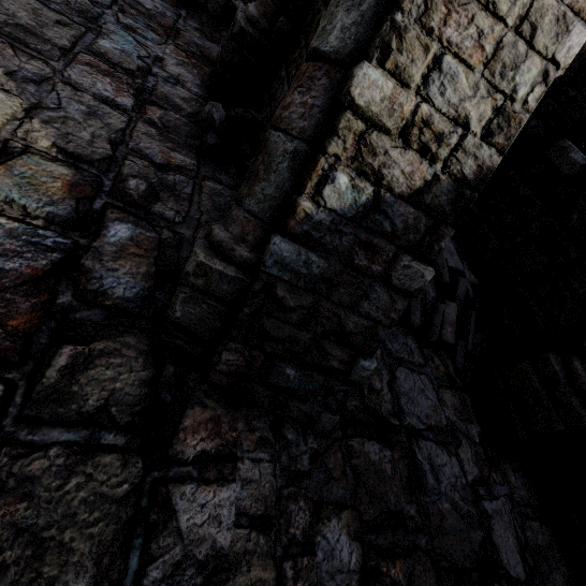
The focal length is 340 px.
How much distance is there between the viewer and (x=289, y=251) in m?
2.64

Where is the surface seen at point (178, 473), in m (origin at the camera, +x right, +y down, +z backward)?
(-0.83, 1.30, -2.53)

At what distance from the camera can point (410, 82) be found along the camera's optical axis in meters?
2.34

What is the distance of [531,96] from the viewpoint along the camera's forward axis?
2.50 meters

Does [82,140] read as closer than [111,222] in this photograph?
No

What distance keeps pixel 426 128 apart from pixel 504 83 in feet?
2.09

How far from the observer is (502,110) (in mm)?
2509

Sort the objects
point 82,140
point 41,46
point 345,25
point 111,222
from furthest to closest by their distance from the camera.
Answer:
point 41,46
point 82,140
point 111,222
point 345,25

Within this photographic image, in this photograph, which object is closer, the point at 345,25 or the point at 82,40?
the point at 345,25

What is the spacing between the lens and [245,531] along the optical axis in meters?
2.59

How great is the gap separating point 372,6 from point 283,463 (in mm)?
3650

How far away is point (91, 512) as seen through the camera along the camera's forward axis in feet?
7.07

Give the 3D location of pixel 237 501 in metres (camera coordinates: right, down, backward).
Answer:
(-0.42, 1.57, -2.67)

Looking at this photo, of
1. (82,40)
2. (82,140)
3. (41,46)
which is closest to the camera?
(82,140)

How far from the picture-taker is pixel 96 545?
2.09 metres

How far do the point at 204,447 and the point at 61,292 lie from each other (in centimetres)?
166

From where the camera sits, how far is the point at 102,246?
313 cm

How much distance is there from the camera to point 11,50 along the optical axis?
378cm

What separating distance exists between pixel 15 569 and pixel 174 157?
13.6 ft

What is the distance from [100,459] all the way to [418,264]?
2723mm

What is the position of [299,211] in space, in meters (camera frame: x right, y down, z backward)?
(0.05, -0.62, -2.56)

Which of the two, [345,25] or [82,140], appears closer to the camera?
[345,25]

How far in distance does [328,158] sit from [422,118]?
0.73 meters
